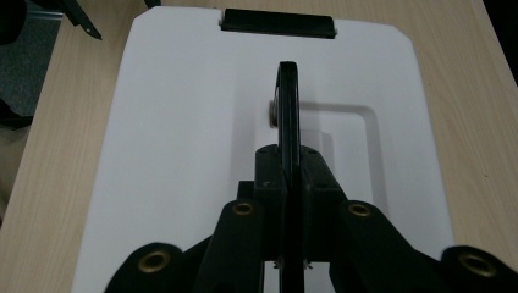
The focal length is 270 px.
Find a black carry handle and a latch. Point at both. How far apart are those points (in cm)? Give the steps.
Black carry handle: pixel (287, 104), depth ≈ 9.8 cm
Latch: pixel (277, 23), depth ≈ 14.8 cm
Difference across the image ≈ 5.4 cm
Depth difference = 14.8 - 9.8 = 5.0 cm
Straight-line distance = √(difference across the image² + depth difference²) = √(5.4² + 5.0²) = 7.4 cm
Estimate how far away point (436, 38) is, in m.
0.37
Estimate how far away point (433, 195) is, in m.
0.12
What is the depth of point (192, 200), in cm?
10.5
